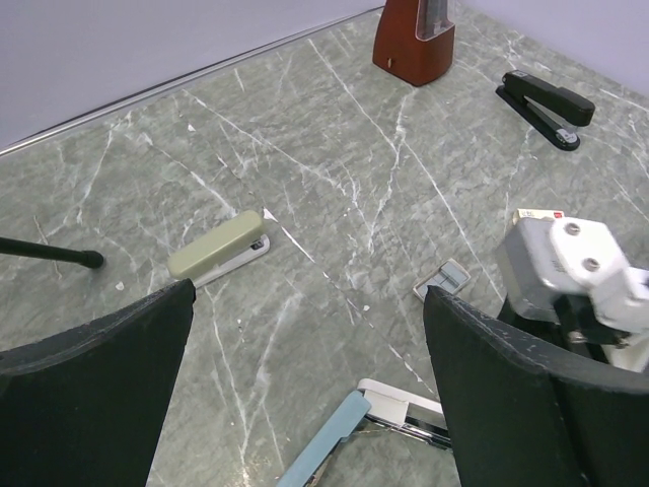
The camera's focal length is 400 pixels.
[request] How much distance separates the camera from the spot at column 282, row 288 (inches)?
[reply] ~16.3 inches.
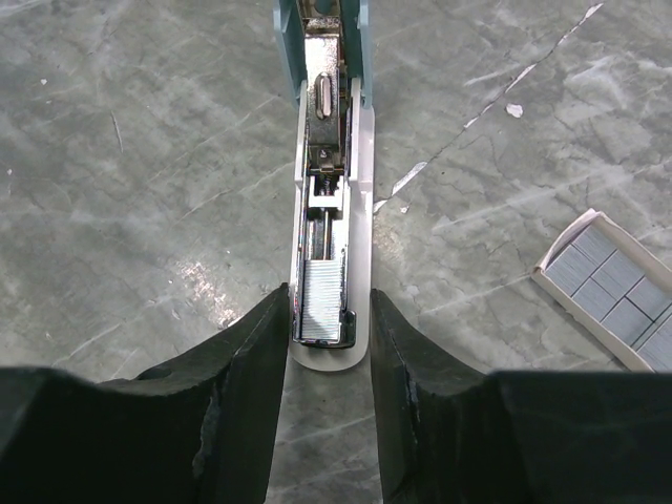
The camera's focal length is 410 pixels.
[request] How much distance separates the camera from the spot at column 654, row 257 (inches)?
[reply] ~5.8 inches.
